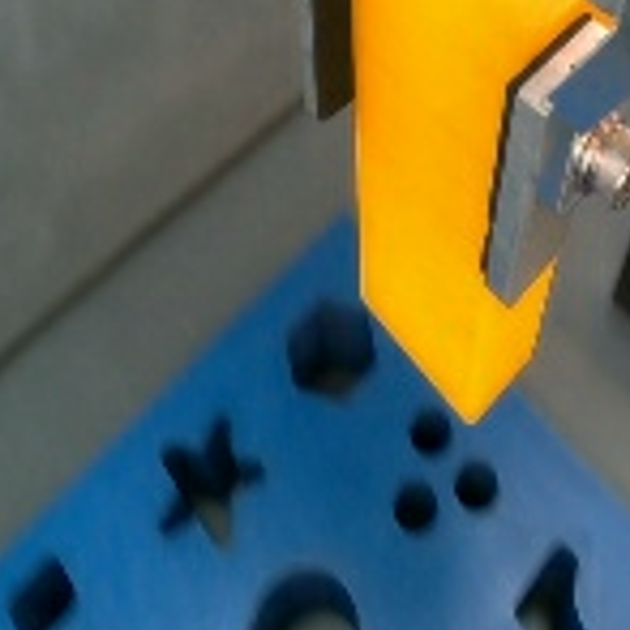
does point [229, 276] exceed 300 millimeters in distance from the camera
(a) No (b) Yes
b
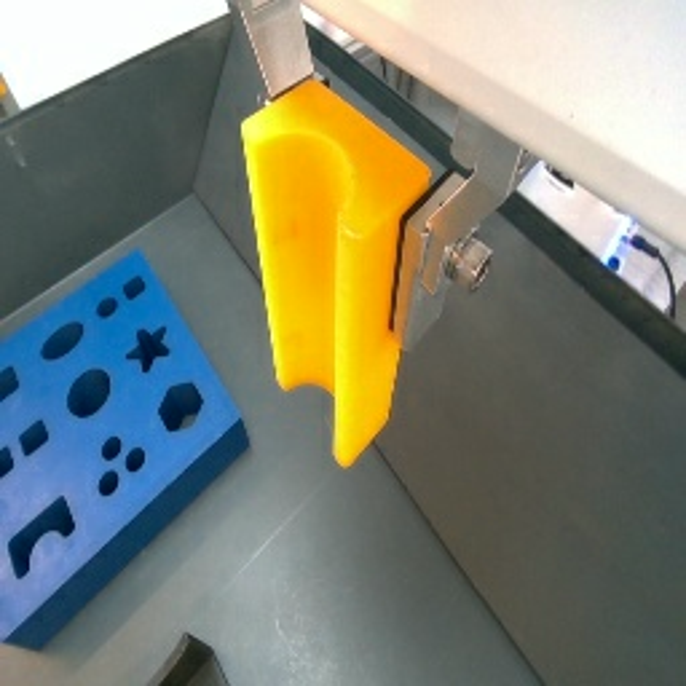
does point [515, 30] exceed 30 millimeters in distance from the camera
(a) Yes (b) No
a
